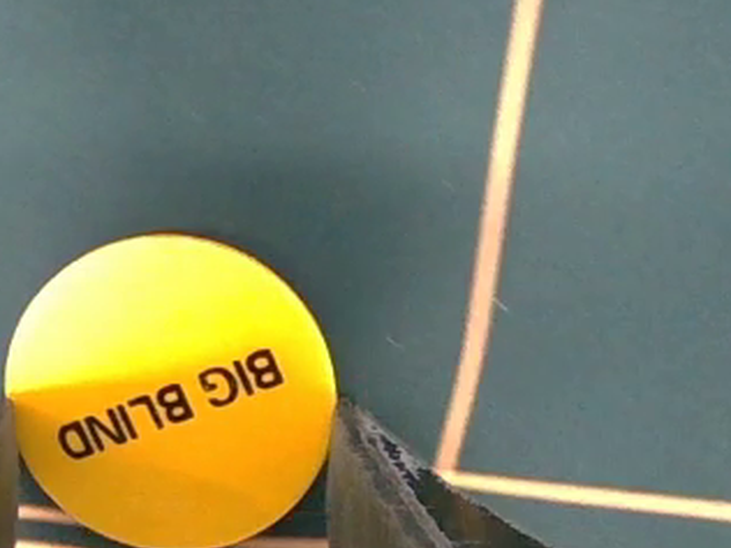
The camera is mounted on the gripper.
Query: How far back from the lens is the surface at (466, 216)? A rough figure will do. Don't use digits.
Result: Fifteen centimetres.
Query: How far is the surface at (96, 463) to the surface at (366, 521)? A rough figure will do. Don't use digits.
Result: Four centimetres.
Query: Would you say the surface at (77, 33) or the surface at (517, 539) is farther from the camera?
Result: The surface at (77, 33).
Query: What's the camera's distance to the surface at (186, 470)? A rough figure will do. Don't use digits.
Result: Fourteen centimetres.
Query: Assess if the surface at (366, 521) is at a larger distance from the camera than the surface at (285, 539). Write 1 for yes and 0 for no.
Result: 0
